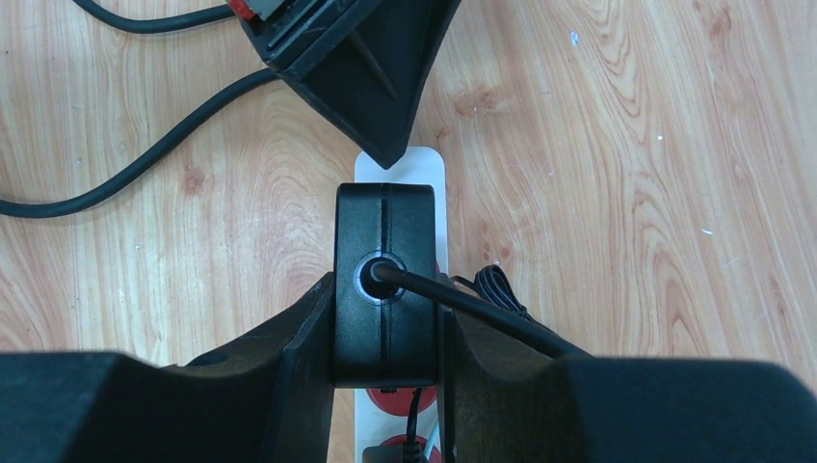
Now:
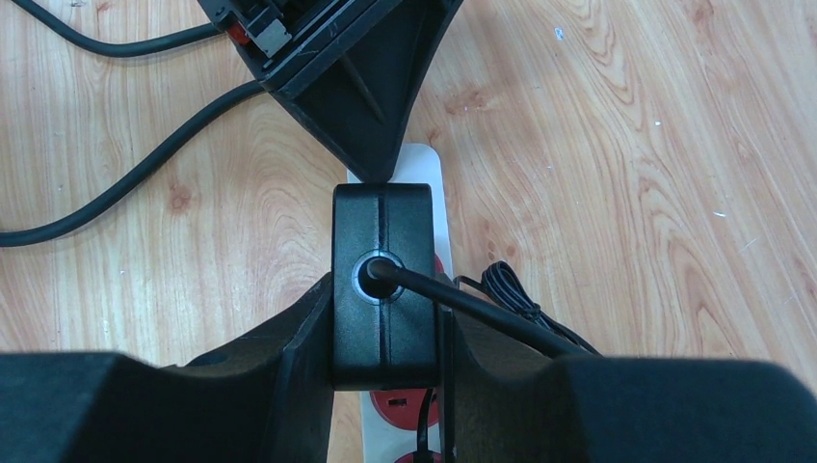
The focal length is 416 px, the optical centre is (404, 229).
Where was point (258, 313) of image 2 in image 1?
[264, 295]
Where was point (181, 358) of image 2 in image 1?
[191, 331]
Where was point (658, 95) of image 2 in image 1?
[664, 109]
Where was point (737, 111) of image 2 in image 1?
[739, 131]
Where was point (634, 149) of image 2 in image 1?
[634, 162]
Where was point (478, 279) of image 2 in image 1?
[471, 279]
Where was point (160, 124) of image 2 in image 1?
[176, 104]
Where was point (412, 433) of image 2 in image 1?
[402, 419]
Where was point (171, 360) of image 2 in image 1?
[182, 333]
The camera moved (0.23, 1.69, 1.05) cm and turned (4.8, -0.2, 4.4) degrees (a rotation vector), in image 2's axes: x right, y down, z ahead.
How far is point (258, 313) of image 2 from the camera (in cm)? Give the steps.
In image 1: (264, 295)
Lens distortion: small
Without the rotation = (264, 295) rotated by (-4.8, 0.2, -4.4) degrees = (270, 342)
Disparity in y = 342 − 313 = 29 px
Pixels from centre = 342 − 229 = 113 px
Depth = (focal length × move down − pixels from centre × move ahead) ÷ disparity = (416 × 1.69 − 113 × 1.05) ÷ 29 = (703.04 − 118.65) ÷ 29 = 584.39 ÷ 29 = 20.2 cm
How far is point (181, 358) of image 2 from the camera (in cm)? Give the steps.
In image 1: (191, 331)
Lens distortion: small
Without the rotation = (191, 331) rotated by (-4.8, 0.2, -4.4) degrees = (197, 385)
Disparity in y = 385 − 358 = 27 px
Pixels from centre = 385 − 229 = 156 px
Depth = (focal length × move down − pixels from centre × move ahead) ÷ disparity = (416 × 1.69 − 156 × 1.05) ÷ 27 = (703.04 − 163.8) ÷ 27 = 539.24 ÷ 27 = 20.0 cm
